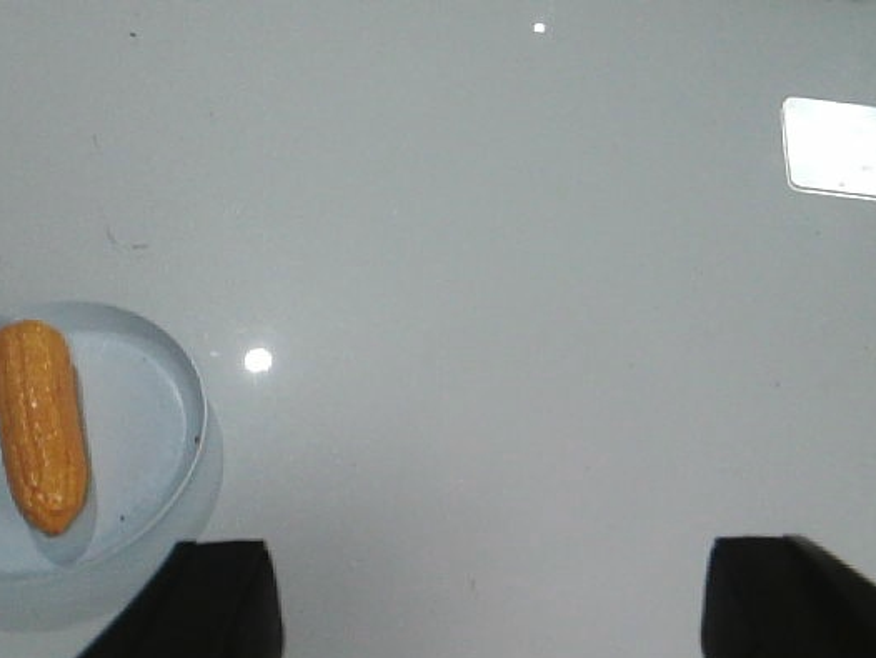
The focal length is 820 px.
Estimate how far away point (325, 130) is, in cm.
63.5
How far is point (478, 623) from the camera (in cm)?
46.6
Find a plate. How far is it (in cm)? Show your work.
Position in the image: (152, 433)
Endpoints: (82, 304), (82, 617)
Size in pixels = 617 - 304 = 313 px
Physical size ≈ 20.0 cm
Depth = focal length * physical size / size in pixels = 820 * 20.0 / 313 = 52.4 cm
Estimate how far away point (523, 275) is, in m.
0.584
